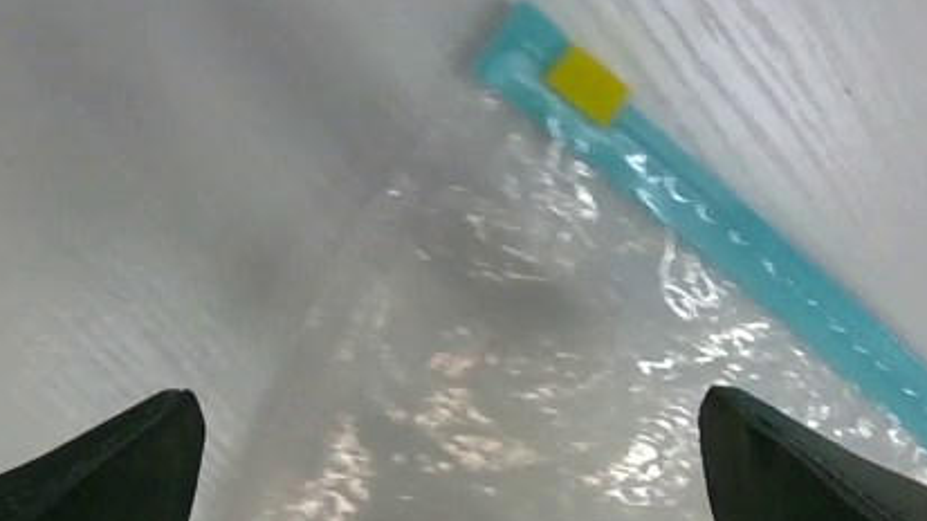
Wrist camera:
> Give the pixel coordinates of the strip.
(x=768, y=259)
